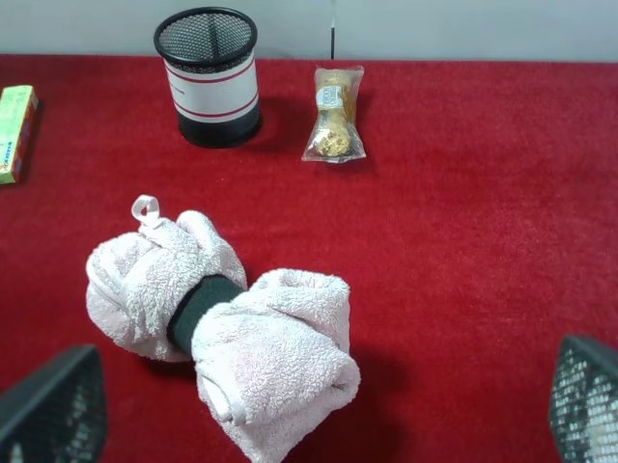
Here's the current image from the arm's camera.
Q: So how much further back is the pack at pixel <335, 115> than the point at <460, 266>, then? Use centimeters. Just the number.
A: 7.0
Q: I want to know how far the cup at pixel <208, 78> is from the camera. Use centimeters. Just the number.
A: 50.0
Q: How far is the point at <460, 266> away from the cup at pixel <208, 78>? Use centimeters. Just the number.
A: 26.3
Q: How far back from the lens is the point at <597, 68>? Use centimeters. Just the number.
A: 63.1
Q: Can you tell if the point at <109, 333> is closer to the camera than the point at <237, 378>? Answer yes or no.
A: no
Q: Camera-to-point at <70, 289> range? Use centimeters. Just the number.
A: 45.4
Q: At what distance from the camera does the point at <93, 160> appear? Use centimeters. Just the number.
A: 55.1
